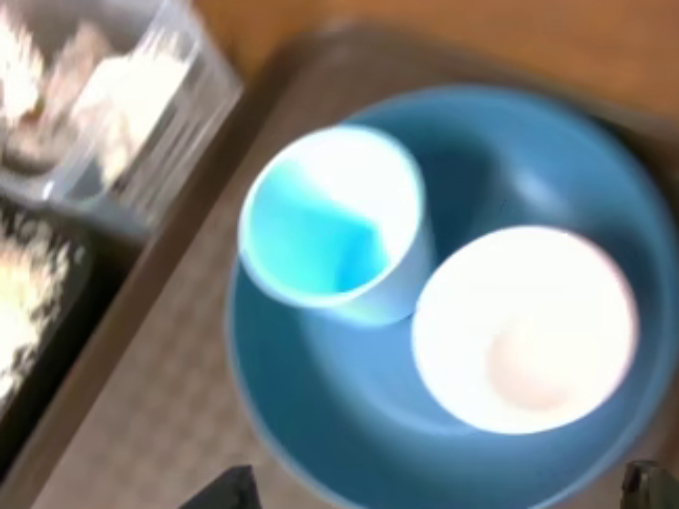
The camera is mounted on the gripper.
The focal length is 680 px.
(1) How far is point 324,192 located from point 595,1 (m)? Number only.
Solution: 0.203
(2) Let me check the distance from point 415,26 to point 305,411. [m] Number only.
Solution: 0.236
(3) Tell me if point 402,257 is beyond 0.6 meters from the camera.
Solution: no
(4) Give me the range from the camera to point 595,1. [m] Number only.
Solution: 0.380
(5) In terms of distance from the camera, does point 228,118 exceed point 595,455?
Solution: yes
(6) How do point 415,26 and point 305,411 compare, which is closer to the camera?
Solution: point 305,411
